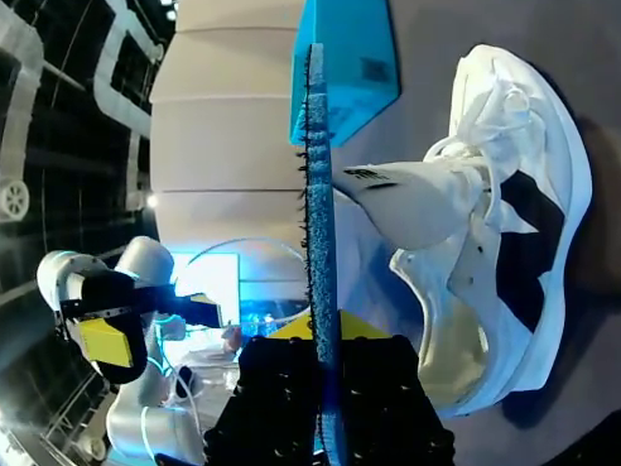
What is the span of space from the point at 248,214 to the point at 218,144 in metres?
0.553

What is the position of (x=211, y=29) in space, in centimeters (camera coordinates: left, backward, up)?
(88.5, -165.1, 168.4)

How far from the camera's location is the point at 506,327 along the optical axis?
112 millimetres

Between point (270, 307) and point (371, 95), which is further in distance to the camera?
point (270, 307)

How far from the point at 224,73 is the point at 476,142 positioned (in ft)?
6.532

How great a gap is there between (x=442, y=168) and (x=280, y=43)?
2.182 m

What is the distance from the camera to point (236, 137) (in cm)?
173.5

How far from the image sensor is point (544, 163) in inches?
4.27

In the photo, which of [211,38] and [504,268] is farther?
[211,38]

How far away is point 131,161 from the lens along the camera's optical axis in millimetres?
4958

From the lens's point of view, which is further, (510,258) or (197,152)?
(197,152)

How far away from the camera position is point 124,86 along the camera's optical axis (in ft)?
13.256

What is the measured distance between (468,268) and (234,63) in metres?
2.085

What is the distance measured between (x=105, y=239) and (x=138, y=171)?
1731 millimetres

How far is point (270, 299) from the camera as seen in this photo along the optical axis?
2.218m

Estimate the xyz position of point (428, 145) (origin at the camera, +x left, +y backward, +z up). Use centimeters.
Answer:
(-15.2, -30.6, 11.1)

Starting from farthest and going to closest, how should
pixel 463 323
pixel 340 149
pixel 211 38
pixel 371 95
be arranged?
pixel 211 38 → pixel 340 149 → pixel 371 95 → pixel 463 323

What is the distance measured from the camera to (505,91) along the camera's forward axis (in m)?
0.110

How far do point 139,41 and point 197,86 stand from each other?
487.6 centimetres

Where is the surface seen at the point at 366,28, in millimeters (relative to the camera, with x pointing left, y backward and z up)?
(-89, -342, 341)

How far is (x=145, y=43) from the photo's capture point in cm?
400.2

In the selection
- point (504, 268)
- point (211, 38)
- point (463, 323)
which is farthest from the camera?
point (211, 38)

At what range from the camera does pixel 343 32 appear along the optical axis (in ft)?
1.102
